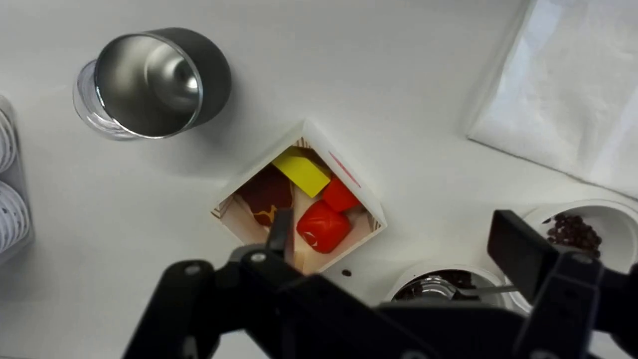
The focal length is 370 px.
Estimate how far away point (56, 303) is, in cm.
48.8
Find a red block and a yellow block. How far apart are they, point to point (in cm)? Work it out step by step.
Red block: at (322, 225), depth ≈ 38.0 cm
Yellow block: at (309, 176), depth ≈ 38.2 cm
Offset in the image plane ≈ 5.3 cm
Depth offset = 38.2 - 38.0 = 0.2 cm
Straight-line distance = √(offset in the image plane² + depth offset²) = √(5.3² + 0.2²) = 5.3 cm
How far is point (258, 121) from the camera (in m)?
0.395
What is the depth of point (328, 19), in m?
0.357
